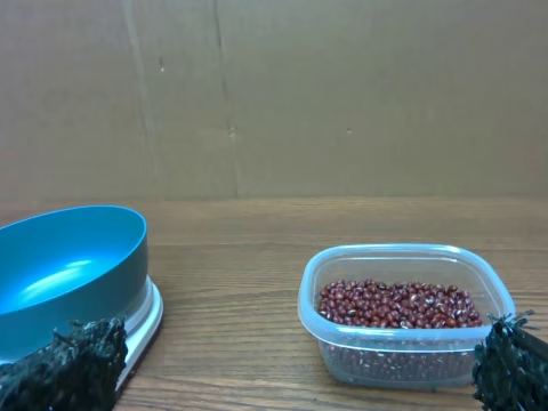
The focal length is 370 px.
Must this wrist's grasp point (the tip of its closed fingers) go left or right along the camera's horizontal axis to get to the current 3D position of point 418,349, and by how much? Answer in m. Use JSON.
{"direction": "right", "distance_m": 0.087}

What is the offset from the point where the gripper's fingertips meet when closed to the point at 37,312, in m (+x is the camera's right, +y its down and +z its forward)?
(-0.166, 0.037, 0.168)

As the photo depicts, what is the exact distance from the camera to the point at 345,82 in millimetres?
556

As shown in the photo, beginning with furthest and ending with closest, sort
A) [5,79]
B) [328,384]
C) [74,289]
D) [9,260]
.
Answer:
[5,79]
[9,260]
[328,384]
[74,289]

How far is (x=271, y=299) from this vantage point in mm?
399

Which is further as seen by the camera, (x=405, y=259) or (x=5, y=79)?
(x=5, y=79)

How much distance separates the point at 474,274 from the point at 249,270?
253mm

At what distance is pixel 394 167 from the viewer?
59.7 centimetres

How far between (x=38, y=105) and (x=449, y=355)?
2.350 feet

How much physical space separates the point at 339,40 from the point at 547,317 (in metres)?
0.437

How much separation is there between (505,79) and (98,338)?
61.0cm

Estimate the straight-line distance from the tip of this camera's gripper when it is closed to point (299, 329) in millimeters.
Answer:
275

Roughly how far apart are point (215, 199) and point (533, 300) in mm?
497

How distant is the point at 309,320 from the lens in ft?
0.868

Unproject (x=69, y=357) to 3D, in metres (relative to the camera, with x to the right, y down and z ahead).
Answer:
(-0.041, 0.030, 0.077)

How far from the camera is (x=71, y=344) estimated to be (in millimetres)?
79

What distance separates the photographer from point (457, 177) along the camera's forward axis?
58.6 cm

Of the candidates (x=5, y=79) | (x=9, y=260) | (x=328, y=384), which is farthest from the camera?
(x=5, y=79)

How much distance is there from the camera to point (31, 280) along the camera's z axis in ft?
1.264

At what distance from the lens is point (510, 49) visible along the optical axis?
0.495m

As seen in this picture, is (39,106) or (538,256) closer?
(538,256)

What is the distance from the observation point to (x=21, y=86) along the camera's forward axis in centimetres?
64.9

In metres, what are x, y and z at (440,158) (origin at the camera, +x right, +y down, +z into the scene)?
(0.270, -0.077, 0.578)

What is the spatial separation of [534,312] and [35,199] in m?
0.818

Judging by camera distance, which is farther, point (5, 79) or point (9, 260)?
point (5, 79)

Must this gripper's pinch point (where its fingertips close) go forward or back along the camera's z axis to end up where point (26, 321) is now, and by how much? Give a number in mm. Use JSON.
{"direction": "forward", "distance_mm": 168}

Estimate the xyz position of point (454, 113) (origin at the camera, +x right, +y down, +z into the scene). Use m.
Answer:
(0.279, -0.142, 0.545)
